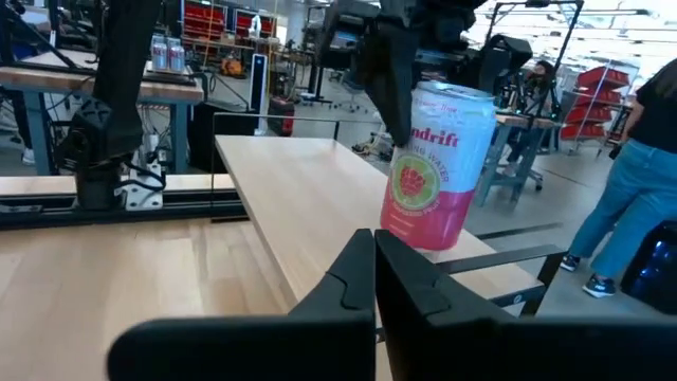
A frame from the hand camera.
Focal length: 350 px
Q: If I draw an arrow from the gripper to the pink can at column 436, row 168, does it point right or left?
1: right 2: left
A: 1
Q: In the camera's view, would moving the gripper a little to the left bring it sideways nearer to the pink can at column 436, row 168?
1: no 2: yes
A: 1
